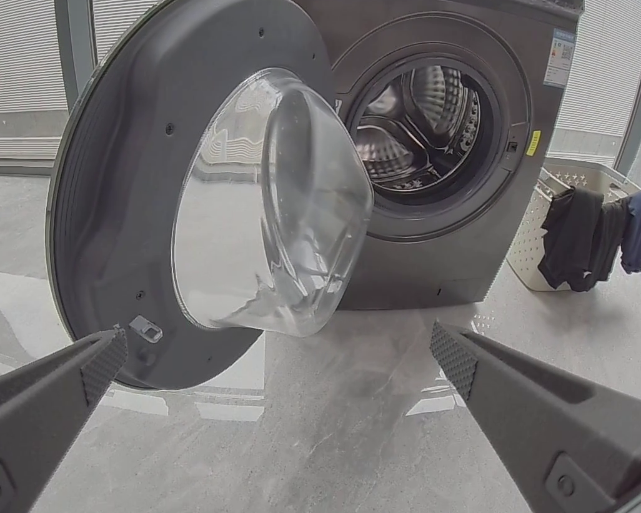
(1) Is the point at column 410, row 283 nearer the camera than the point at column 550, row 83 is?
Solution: No.
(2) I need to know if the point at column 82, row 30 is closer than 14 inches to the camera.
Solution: No.
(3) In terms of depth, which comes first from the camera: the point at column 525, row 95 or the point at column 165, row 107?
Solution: The point at column 165, row 107.
